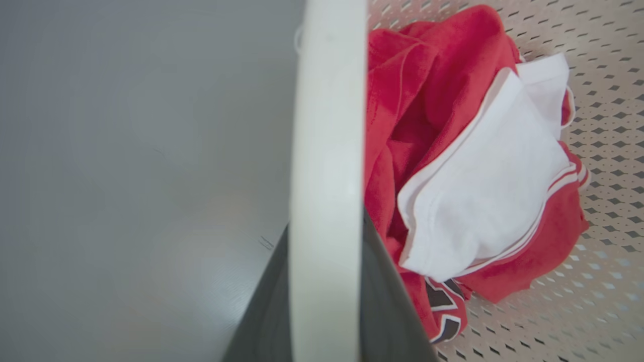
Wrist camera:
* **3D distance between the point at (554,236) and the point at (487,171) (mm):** 88
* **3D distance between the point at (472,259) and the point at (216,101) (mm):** 217
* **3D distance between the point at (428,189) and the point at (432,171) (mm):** 9
